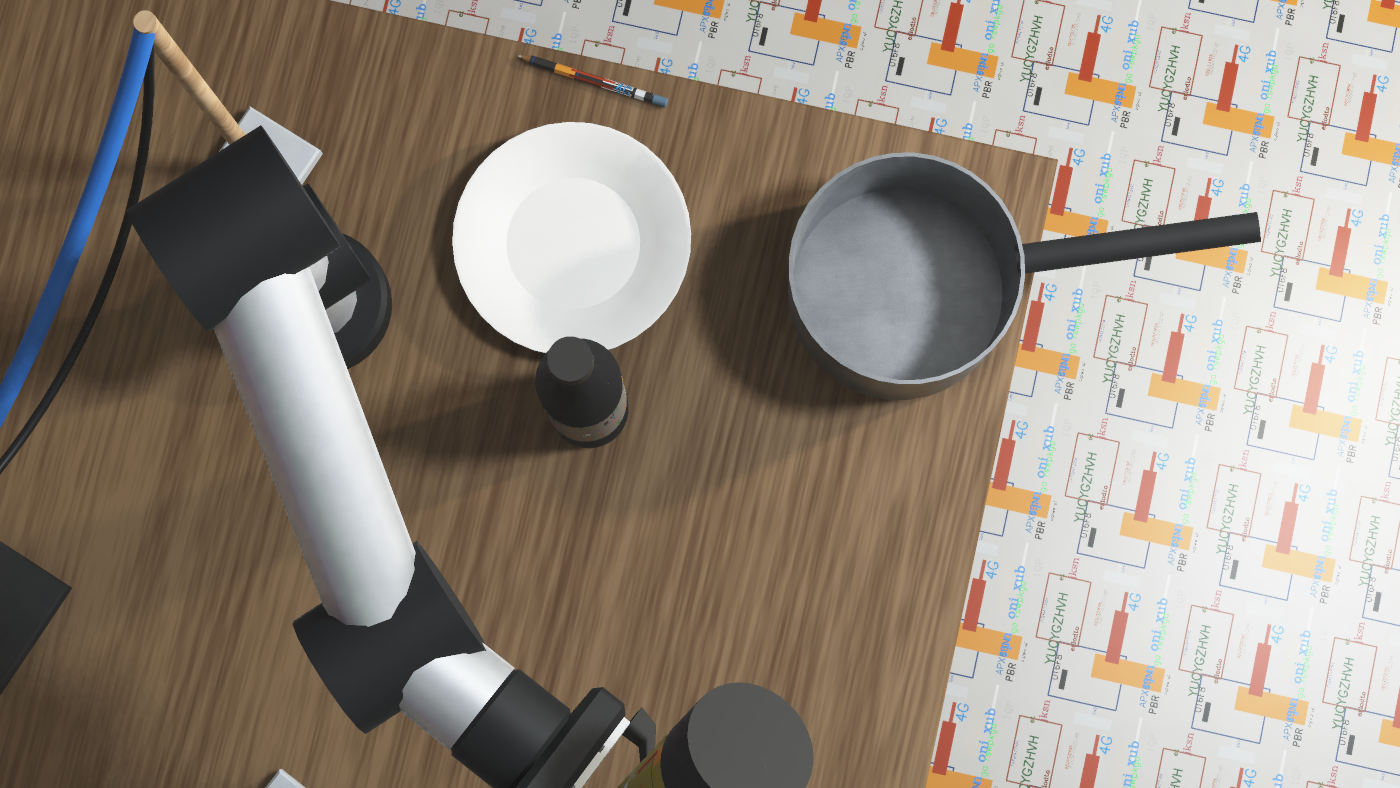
What distance is point <458, 268> from the camera at? -> Somewhere near 178 cm.
The pencil @ <596, 80> — depth? -> 182 cm from the camera.
Distance of the bottle @ <582, 392> from camera < 300 cm? -> yes
What's the camera depth reading for the plate @ <571, 236>? -> Estimated at 180 cm.
What distance separates the pot @ <936, 271> from the camera? -> 180 cm from the camera.
Ranking point <1036, 301> and point <628, 241> by distance from the camera, which comes out farther? -> It's point <1036, 301>.
